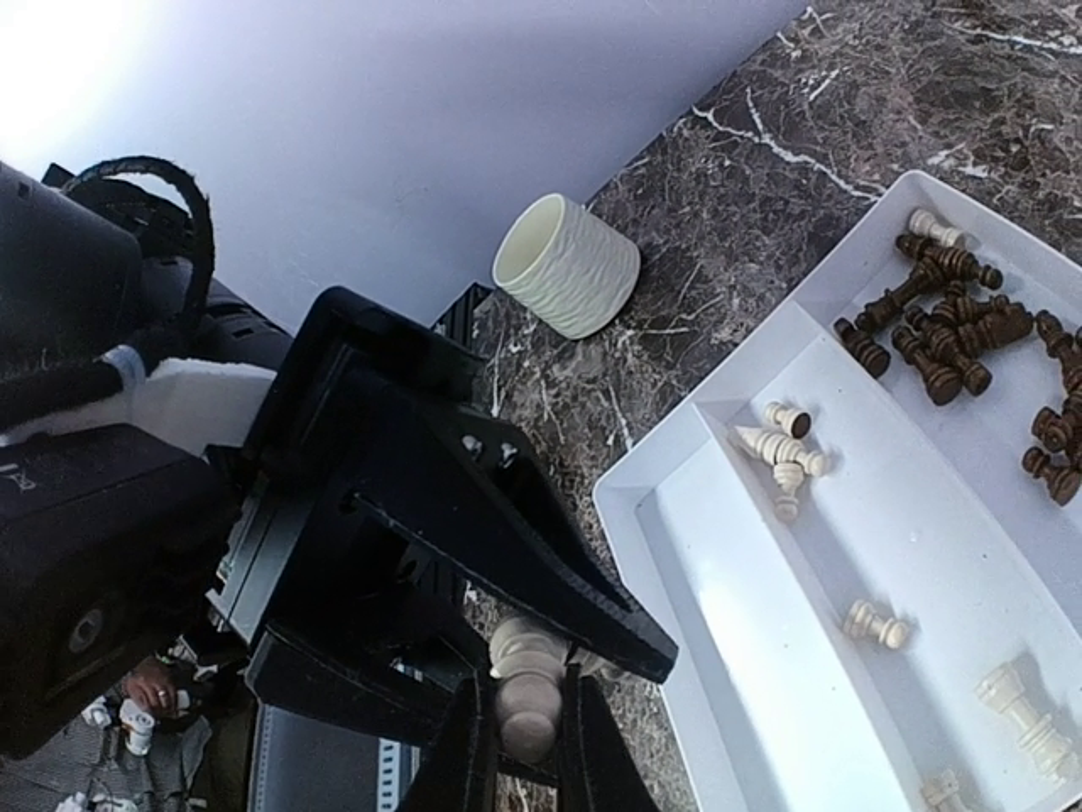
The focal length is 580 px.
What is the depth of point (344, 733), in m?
0.51
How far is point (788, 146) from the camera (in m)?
0.38
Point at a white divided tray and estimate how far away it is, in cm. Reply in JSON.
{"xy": [798, 718], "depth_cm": 21.5}
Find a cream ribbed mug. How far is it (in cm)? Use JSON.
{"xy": [565, 263], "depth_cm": 42.7}
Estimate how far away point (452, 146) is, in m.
0.59
